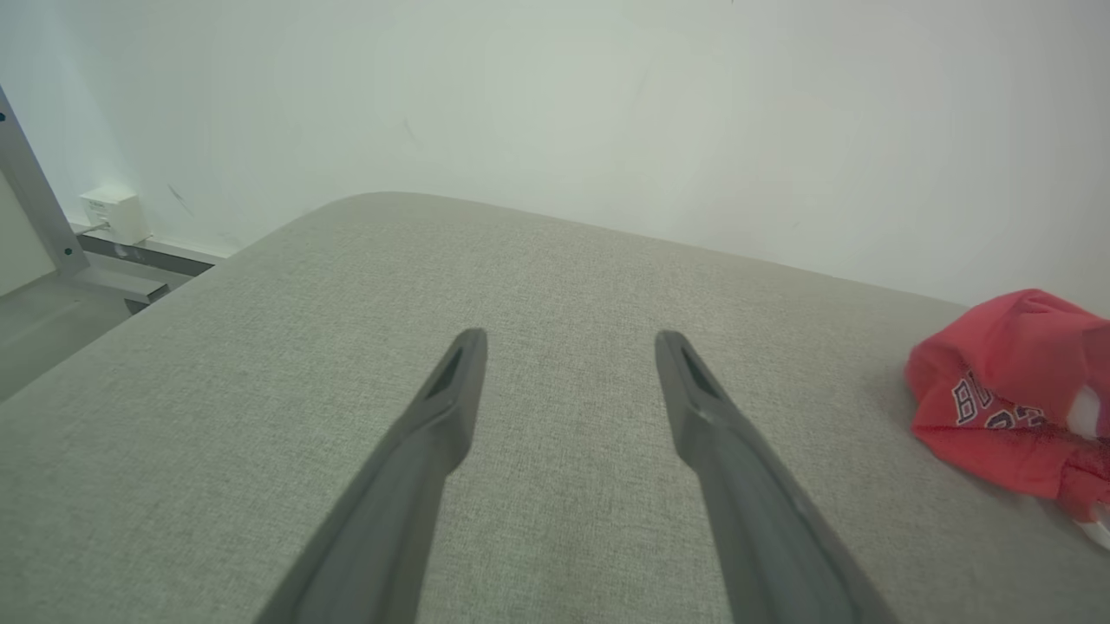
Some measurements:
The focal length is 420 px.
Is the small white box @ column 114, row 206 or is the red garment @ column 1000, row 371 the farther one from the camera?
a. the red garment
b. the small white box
b.
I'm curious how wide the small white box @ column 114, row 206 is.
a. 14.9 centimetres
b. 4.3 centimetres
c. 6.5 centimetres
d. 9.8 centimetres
d.
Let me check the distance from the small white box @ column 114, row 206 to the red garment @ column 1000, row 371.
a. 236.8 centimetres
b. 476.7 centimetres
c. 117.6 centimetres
c.
